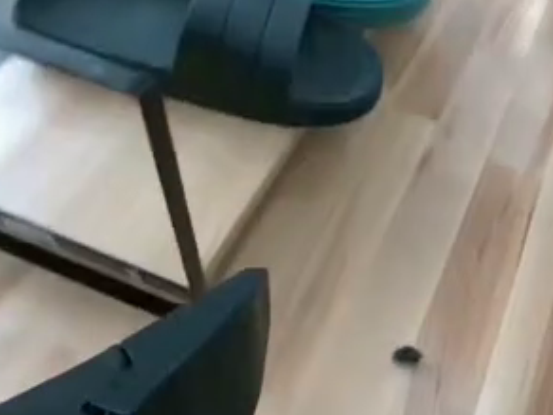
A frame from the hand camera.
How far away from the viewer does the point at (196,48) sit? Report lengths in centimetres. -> 37
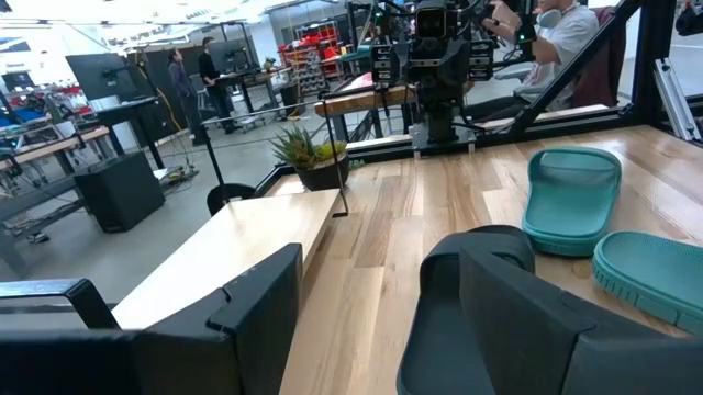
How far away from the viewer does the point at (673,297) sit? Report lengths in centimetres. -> 26
